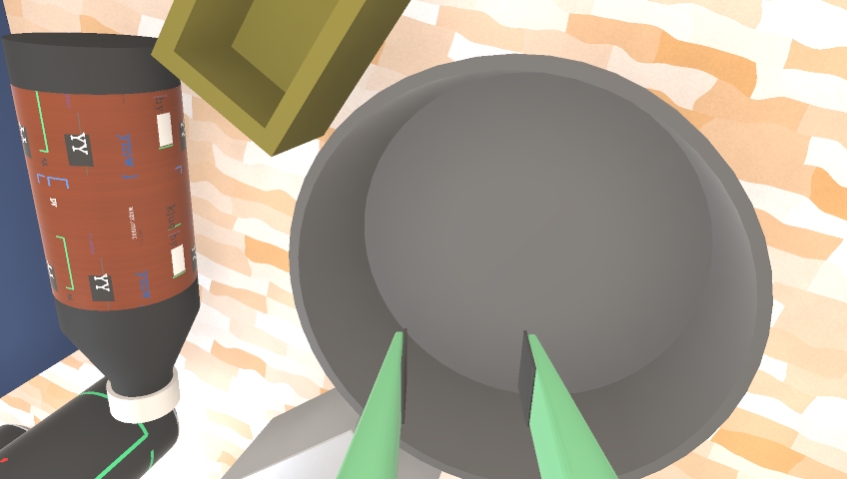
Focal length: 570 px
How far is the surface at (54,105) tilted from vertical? 76 degrees
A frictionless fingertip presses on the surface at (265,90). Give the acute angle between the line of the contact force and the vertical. 90 degrees
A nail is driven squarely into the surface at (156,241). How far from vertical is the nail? 70 degrees
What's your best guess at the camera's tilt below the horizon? 62 degrees
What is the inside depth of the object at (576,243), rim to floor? 45 millimeters
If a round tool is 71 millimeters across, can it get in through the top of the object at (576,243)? yep
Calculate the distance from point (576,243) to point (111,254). 171 millimeters
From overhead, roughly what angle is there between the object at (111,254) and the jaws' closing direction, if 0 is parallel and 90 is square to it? 86 degrees
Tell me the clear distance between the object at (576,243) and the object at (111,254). 62 millimeters
